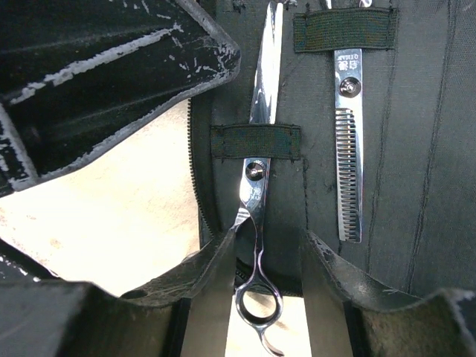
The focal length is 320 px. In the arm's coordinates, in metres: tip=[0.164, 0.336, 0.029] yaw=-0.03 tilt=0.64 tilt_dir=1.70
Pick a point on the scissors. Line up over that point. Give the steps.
Scissors: at (253, 186)
Spot straight below the gripper: (270, 231)
Error right in the image ~ -0.008 m
Error up in the image ~ 0.023 m
Image right, in the arm's axes = (cos(yaw), sin(yaw)) = (cos(-0.03), sin(-0.03)) = (1.000, -0.030)
Image up, in the arm's axes = (-sin(yaw), cos(yaw)) = (0.030, 1.000)
Move = error right * image right + error up * image up = -0.008 * (1.000, -0.030) + 0.023 * (0.030, 1.000) = (-0.007, 0.023) m
Goal = tip + move = (0.164, 0.336) + (-0.007, 0.023) = (0.157, 0.359) m
Length of the move = sqrt((-0.007)**2 + 0.023**2) = 0.024 m
Lined up before moving (within 0.02 m)? 0.024 >= 0.02, so no
